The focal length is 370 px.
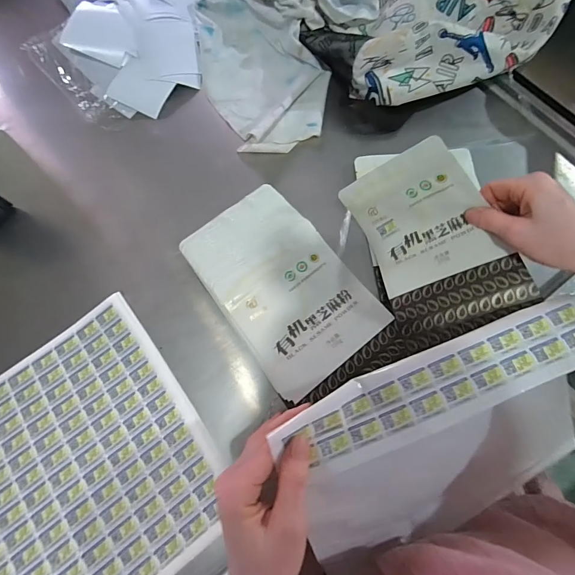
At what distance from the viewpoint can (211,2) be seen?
558mm

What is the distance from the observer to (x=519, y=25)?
17.76 inches

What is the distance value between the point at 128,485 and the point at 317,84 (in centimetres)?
57.3

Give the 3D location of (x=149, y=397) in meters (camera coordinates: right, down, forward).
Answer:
(-0.151, 0.117, 0.432)

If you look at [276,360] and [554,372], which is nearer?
[554,372]

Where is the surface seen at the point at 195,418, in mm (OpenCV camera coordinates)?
(-99, 139, 426)

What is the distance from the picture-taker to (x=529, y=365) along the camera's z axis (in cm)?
30.8

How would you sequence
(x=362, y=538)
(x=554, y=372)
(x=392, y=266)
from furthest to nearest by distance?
(x=392, y=266)
(x=362, y=538)
(x=554, y=372)

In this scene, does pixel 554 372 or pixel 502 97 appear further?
pixel 502 97

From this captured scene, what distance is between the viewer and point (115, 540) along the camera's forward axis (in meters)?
0.399

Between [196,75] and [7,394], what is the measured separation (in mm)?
501

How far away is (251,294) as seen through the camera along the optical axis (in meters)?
0.419

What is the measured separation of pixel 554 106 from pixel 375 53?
0.915 feet

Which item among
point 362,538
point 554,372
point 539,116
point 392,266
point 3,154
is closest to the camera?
point 554,372

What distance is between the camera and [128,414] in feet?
1.411

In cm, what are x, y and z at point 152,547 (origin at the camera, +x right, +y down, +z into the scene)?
(-12.9, 24.7, 39.7)

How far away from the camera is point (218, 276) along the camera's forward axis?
0.424 metres

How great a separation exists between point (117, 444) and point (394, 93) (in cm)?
54.4

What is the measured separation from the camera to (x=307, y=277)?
423 millimetres

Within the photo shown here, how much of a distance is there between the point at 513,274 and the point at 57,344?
20.06 inches

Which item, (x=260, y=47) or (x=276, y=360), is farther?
(x=260, y=47)

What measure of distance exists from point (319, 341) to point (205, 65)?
0.464 metres

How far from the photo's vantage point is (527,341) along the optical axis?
0.311m
